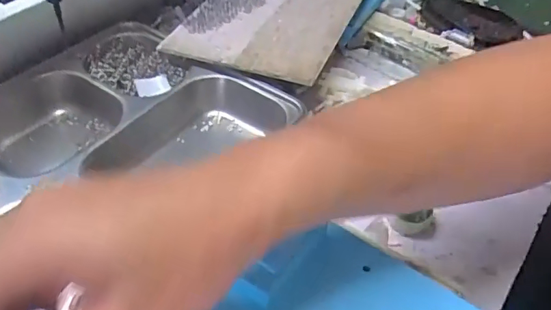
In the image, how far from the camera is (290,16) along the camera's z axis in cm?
46.7

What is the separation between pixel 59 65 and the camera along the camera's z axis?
0.442 m

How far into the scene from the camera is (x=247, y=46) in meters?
0.434

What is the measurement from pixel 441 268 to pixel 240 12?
301 millimetres

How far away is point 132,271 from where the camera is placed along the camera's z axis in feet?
0.550

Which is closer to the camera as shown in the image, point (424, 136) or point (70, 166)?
point (424, 136)

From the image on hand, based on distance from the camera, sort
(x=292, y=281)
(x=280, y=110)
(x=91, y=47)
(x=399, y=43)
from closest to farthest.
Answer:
(x=292, y=281), (x=280, y=110), (x=91, y=47), (x=399, y=43)

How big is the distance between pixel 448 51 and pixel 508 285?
0.264m

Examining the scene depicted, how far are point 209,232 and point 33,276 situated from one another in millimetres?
60

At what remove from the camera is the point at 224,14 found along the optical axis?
0.475 meters

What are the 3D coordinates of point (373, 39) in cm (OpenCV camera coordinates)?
(10.8, -12.6, 53.4)

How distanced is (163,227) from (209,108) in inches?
10.54

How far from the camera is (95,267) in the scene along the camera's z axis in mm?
165

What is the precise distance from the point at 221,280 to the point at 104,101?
0.901 ft

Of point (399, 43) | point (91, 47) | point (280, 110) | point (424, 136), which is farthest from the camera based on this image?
point (399, 43)

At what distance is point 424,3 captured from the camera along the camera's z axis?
1.934 ft

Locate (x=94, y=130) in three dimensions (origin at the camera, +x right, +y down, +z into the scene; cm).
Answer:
(-15.4, -2.1, 41.5)

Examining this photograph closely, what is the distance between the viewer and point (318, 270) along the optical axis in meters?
0.271

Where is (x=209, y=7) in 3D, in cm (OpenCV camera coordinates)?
(-6.5, -14.6, 48.1)

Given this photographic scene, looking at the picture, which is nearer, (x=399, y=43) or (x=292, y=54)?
(x=292, y=54)

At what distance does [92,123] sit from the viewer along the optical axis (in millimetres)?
420

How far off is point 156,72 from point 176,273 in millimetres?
296

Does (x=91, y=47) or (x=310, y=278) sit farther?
(x=91, y=47)
